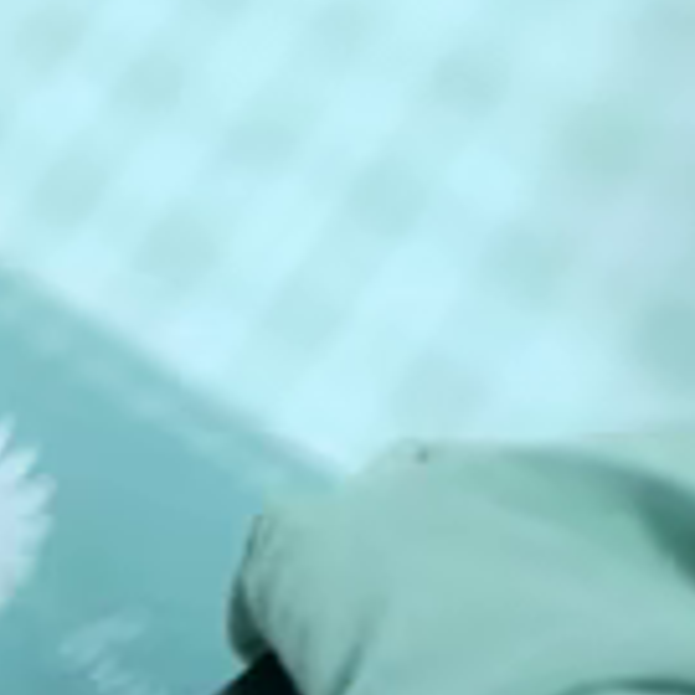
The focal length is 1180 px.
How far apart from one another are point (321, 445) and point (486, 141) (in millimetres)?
173

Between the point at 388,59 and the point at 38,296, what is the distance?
22.3 centimetres

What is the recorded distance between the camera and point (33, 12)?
70.8 cm

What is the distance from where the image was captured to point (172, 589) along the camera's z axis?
21.55 inches

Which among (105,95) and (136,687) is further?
(105,95)

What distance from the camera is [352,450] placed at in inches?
21.50

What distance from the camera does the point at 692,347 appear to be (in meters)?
0.521

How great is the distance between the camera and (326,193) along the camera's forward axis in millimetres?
607

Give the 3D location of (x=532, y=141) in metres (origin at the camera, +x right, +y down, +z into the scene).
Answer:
(0.091, -0.101, 0.584)

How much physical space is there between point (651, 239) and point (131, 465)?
271mm

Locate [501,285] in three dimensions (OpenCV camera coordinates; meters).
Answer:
(0.073, -0.029, 0.558)

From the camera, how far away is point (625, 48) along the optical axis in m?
0.589

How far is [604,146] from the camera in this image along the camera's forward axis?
0.572m

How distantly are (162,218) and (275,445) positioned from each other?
0.150m

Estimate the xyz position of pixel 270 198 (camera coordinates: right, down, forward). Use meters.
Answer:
(-0.040, -0.077, 0.617)

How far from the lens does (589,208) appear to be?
1.843 ft

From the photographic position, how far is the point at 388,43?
2.065 feet

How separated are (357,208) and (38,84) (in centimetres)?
21.8

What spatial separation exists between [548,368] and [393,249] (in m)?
0.106
